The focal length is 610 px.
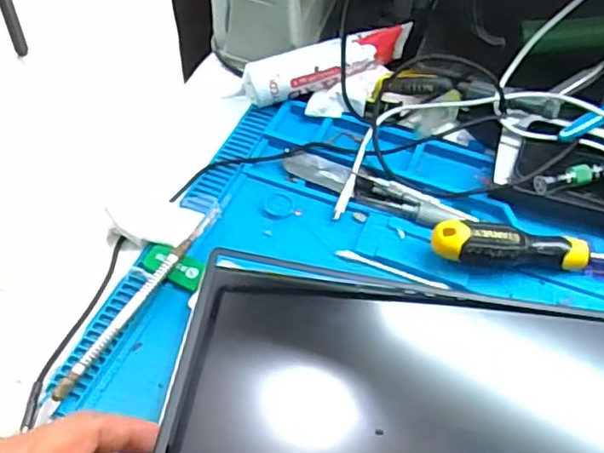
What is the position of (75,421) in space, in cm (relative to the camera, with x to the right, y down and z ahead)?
(-10.4, 8.9, 28.2)

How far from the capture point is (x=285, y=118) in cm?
52.6

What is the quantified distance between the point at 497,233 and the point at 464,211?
6.4cm

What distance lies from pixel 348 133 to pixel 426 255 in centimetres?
14.1

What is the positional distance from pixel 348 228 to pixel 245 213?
0.08 meters

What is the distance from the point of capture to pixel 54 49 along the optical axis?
1.92m

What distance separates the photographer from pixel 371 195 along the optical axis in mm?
476

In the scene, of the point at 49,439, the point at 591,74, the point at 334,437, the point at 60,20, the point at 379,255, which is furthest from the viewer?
the point at 60,20

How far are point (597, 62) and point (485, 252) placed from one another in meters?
0.23

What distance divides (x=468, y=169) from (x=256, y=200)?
0.581 ft

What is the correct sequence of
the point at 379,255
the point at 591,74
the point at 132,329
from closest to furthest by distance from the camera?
the point at 132,329 < the point at 379,255 < the point at 591,74

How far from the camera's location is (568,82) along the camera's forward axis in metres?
0.51

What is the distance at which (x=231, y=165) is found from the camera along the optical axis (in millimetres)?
489

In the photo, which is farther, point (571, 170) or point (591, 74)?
point (591, 74)

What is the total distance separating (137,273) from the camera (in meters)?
0.42

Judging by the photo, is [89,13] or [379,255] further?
[89,13]

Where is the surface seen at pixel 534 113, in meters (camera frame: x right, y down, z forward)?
(0.190, -0.092, 0.502)

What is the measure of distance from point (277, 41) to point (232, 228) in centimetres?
19.2

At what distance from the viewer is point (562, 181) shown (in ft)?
1.48

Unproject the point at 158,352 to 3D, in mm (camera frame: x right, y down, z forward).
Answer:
(-91, 80, 388)

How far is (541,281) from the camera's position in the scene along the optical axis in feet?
1.39

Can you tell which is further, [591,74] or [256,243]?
[591,74]

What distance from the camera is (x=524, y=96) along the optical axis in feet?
1.63
